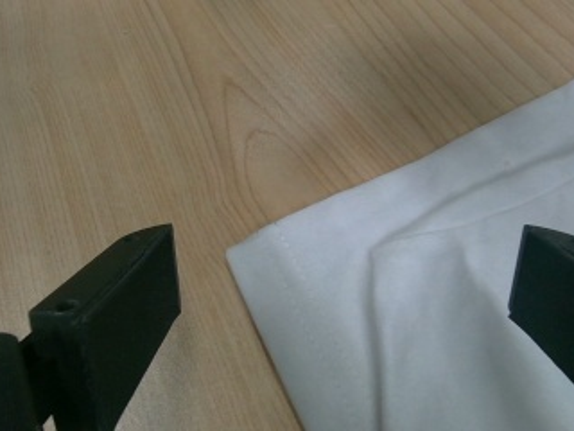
depth from camera for point [246, 387]
Answer: Maybe 117 mm.
depth from camera for point [463, 243]
Answer: Maybe 125 mm.
depth from camera for point [275, 313]
Answer: Maybe 124 mm.
depth from camera for point [135, 123]
Answer: Maybe 164 mm.
depth from camera for point [34, 51]
Answer: Maybe 190 mm.
depth from camera for point [90, 26]
Answer: Maybe 192 mm.
In this picture, how far from the camera is point [282, 318]?
Answer: I'd estimate 123 mm.
Measure the straight-line distance from point [135, 123] to point [34, 51].
Answer: Approximately 74 mm.
